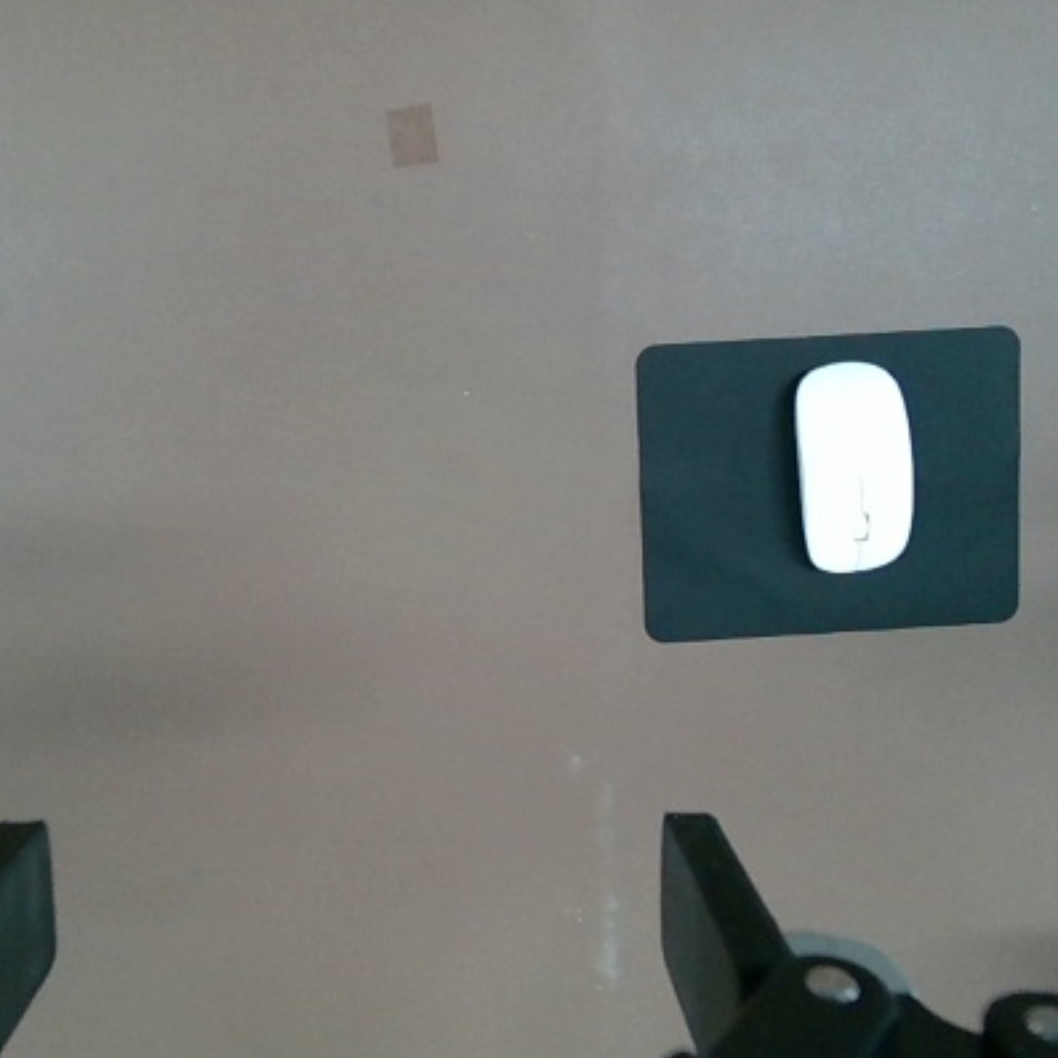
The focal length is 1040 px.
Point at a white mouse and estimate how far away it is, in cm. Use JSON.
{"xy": [854, 422], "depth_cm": 53.5}
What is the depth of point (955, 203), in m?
0.539
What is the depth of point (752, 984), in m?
0.112
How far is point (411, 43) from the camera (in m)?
0.529
